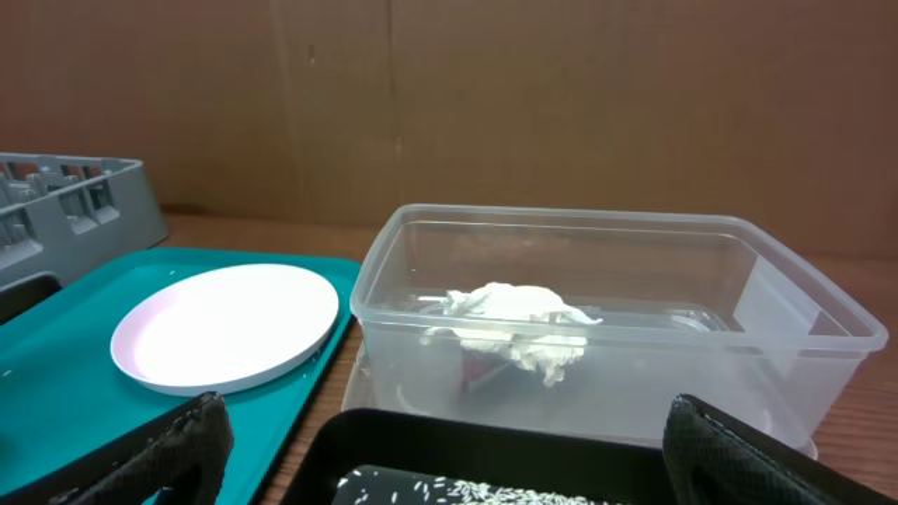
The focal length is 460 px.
the plate located at (x=222, y=331) left-right relation to gripper: left
the plate located at (x=222, y=331) depth value (mm): 409
